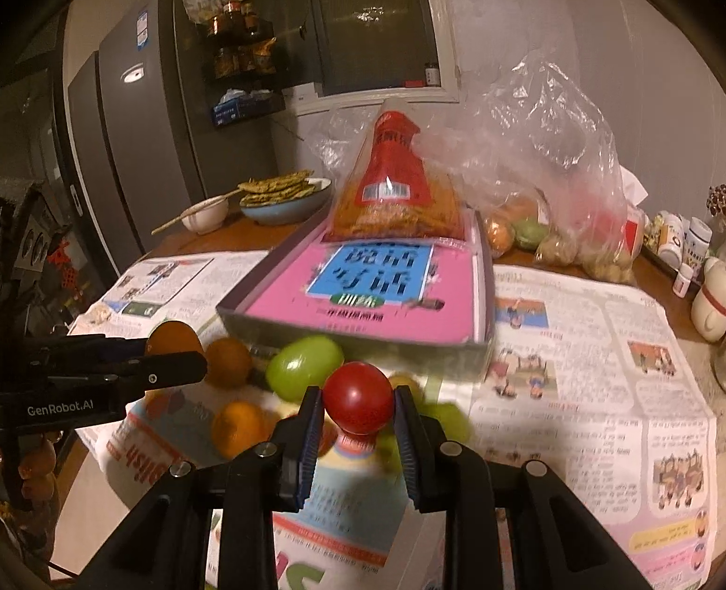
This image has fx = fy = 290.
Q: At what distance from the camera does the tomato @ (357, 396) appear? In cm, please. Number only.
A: 10
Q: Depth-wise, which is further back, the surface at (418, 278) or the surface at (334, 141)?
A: surface at (334, 141)
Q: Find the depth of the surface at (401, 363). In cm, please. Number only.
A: 19
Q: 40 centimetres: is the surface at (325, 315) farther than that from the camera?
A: No
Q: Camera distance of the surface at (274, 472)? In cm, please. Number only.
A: 6
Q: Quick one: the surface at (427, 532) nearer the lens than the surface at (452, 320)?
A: Yes
